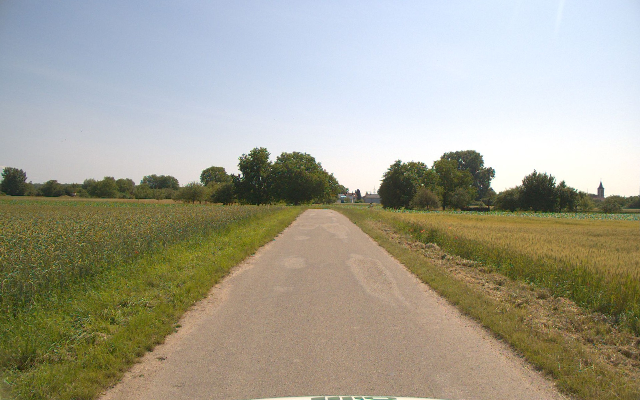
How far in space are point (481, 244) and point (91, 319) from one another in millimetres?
9939

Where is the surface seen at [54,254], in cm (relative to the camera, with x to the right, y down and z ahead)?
(-400, 81, 796)

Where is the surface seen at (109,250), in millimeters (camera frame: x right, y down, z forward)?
(-3653, 873, 9120)

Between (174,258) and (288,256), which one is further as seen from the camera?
(288,256)

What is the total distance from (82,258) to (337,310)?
12.7 feet

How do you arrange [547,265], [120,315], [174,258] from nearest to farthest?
[120,315] → [547,265] → [174,258]

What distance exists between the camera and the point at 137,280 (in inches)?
350

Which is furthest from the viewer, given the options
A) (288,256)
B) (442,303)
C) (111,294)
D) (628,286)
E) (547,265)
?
(288,256)

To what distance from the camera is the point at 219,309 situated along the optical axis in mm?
7476

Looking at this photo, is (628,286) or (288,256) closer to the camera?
(628,286)

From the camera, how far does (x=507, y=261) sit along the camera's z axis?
11000 mm

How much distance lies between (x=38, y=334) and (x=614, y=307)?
696 centimetres

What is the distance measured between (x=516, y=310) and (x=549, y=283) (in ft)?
5.96

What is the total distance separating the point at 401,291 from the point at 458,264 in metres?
3.78

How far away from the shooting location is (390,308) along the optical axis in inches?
302

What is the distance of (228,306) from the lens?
7.83 meters

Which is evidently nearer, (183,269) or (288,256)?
(183,269)

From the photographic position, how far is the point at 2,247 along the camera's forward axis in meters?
8.62

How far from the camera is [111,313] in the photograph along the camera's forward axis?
6499 mm

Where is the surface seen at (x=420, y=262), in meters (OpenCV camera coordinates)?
(2.18, 1.44, 12.33)

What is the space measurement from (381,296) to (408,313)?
1.18 metres

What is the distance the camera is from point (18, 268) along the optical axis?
6879 mm

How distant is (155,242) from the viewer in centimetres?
1170
